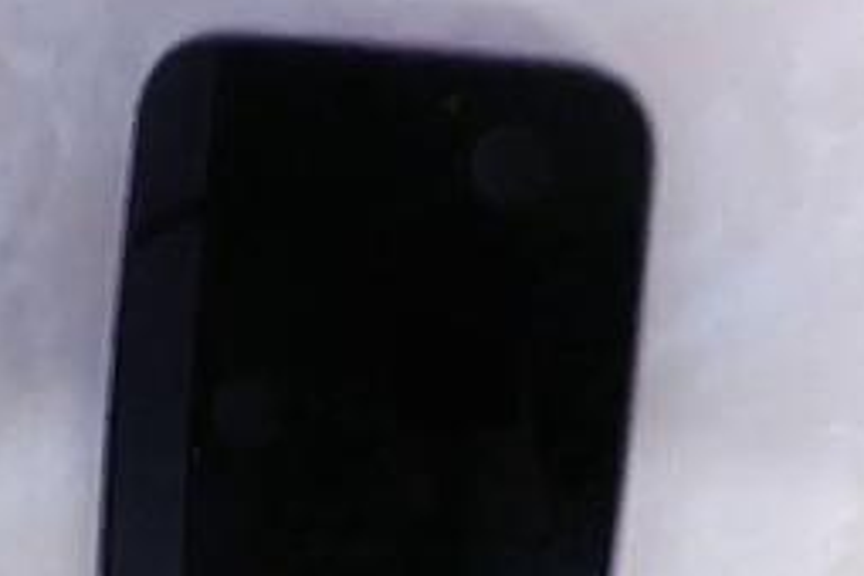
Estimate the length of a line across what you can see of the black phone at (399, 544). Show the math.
True size ~ 6.9 cm
Opposite edges: (105, 517), (607, 564)
Apparent size = sqrt((607 - 105)**2 + (564 - 517)**2) = 504 px
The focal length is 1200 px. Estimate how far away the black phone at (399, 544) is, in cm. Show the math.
Depth = focal length * true size / apparent size = 1200 * 6.9 / 504 = 16.4 cm
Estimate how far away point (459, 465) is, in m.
0.160
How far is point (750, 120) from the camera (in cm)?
16.9
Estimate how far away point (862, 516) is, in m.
0.169
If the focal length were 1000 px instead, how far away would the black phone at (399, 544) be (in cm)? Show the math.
Depth = focal length * true size / apparent size = 1000 * 6.9 / 504 = 13.7 cm
